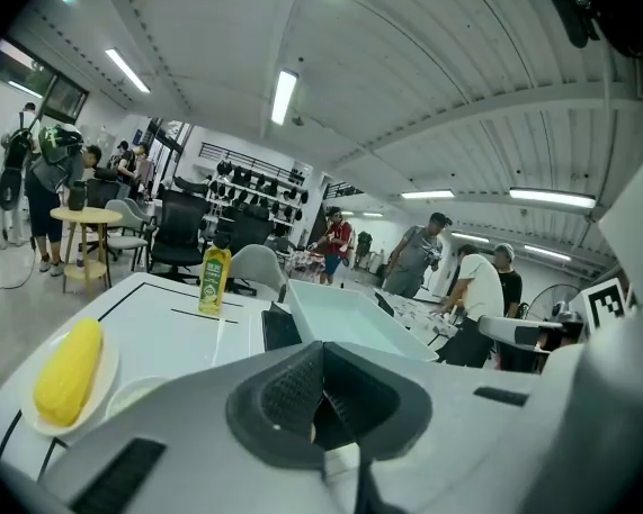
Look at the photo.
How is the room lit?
The room is lit by bright strip lights on the ceiling, with some windows at the left.

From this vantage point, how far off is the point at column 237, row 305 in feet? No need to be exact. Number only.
1

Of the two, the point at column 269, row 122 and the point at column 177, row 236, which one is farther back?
point at column 269, row 122

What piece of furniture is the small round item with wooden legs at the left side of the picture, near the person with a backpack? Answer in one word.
Table

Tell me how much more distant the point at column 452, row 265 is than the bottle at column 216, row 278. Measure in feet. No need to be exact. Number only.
13

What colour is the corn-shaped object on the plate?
Bright yellow

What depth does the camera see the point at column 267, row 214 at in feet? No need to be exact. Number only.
6

